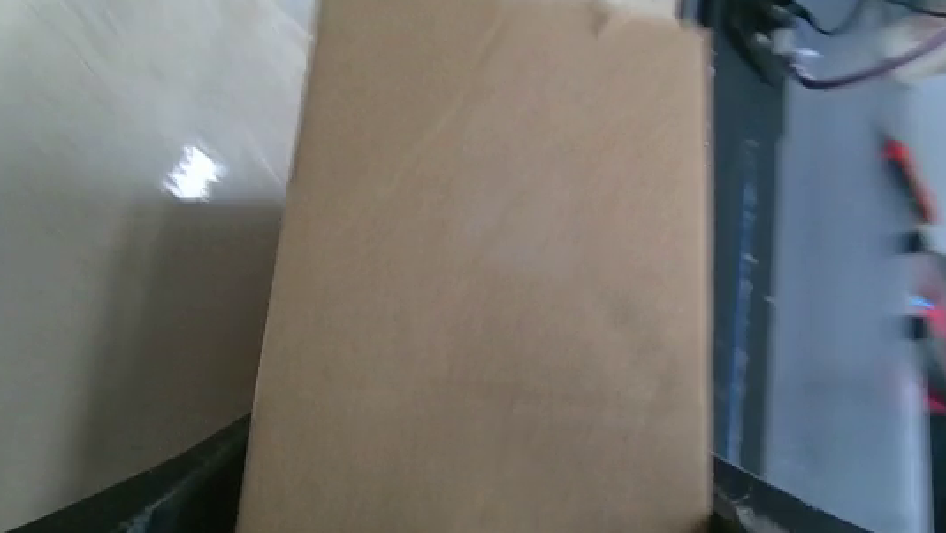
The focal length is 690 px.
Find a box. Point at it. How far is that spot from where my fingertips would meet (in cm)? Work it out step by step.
Where the fingertips would meet: at (457, 422), depth ≈ 14.8 cm
Box: at (478, 498), depth ≈ 8.7 cm
Forward = object depth - fingertip depth = 8.7 - 14.8 = -6.1 cm
Right of the fingertips ≈ 0.6 cm
Down from the fingertips ≈ -0.1 cm
Total distance = √(forward² + right² + down²) = √((-6.1)² + 0.6² + (-0.1)²) = 6.1 cm
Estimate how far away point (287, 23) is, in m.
0.20
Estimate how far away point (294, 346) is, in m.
0.09
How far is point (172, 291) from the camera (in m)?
0.16
